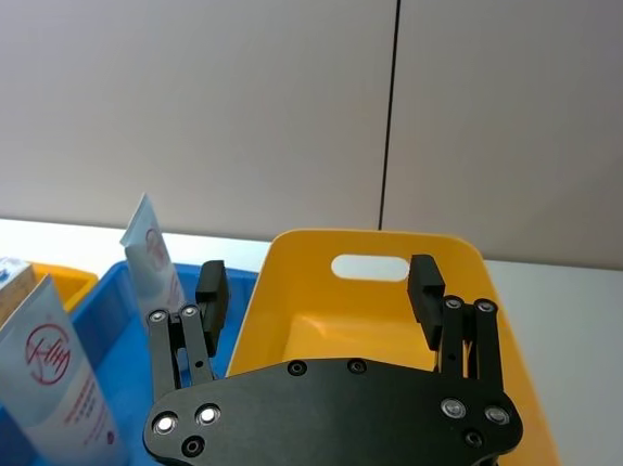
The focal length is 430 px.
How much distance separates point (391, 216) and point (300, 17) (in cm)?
23.7

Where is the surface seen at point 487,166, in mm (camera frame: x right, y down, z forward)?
(186, -71, 450)

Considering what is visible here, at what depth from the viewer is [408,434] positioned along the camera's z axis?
10.3 centimetres

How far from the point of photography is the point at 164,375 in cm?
13.3

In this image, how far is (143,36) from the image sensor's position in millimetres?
445

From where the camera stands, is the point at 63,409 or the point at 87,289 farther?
the point at 87,289

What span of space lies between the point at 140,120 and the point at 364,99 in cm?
26.8

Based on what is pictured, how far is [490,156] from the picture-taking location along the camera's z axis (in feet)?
1.458

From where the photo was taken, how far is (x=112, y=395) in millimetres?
382

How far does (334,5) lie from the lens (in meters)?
0.396

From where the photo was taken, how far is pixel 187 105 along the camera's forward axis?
0.481m

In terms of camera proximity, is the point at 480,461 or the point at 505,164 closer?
the point at 480,461

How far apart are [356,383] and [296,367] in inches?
0.72

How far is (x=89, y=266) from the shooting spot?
569mm

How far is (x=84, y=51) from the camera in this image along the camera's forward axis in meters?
0.466

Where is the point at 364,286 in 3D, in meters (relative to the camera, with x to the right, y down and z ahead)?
(0.049, 0.050, 0.404)

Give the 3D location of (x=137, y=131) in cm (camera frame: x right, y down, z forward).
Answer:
(-21.4, -12.5, 51.3)

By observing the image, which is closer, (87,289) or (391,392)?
(391,392)

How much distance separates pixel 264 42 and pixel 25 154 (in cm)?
37.9

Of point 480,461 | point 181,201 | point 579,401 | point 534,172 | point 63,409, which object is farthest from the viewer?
point 181,201

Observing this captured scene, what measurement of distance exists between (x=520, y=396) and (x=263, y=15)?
1.273 ft

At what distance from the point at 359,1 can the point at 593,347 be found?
39.7cm

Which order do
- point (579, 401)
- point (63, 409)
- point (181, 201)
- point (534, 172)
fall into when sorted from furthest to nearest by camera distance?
point (181, 201), point (534, 172), point (579, 401), point (63, 409)
